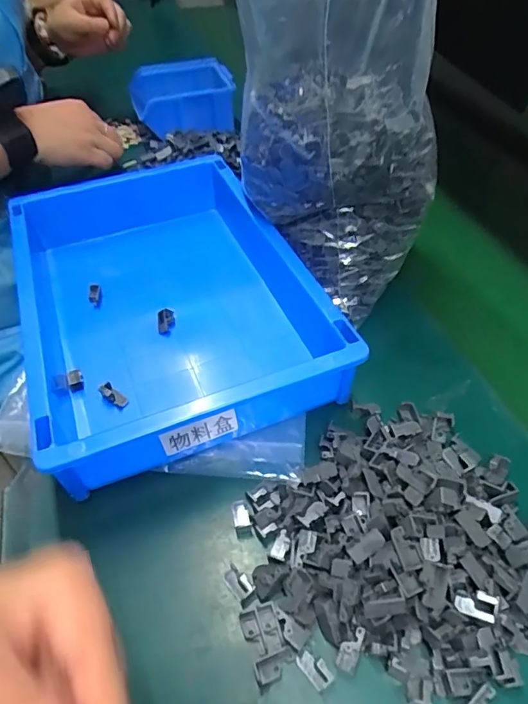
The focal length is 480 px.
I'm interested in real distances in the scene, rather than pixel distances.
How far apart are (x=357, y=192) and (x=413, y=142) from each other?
0.053 meters

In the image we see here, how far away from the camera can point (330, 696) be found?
0.245 meters

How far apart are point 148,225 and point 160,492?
0.298 m

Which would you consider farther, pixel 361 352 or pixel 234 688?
pixel 361 352

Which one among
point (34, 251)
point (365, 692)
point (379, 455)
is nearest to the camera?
point (365, 692)

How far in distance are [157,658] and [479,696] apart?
0.540 feet

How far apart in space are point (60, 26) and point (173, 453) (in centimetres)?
63.2

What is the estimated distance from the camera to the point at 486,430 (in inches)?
13.40

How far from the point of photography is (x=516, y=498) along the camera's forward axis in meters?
0.305

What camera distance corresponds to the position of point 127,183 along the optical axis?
47.5 cm

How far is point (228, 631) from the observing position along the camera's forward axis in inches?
10.47

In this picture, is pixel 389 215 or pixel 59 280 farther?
pixel 59 280

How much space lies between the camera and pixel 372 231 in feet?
1.267

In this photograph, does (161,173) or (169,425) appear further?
(161,173)

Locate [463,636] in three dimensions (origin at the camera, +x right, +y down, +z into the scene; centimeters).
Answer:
(10.4, 14.9, 25.3)

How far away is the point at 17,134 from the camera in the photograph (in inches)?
20.05

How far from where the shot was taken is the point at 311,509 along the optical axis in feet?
0.973

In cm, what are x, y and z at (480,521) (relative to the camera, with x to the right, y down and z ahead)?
(12.3, 9.7, 27.5)

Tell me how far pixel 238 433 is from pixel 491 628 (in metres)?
0.184

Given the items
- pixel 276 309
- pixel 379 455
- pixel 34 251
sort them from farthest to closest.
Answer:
pixel 34 251, pixel 276 309, pixel 379 455

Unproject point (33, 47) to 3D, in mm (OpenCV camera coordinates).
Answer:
(-331, -436, 691)

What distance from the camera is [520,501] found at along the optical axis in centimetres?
30.7

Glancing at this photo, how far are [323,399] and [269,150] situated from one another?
0.607 ft
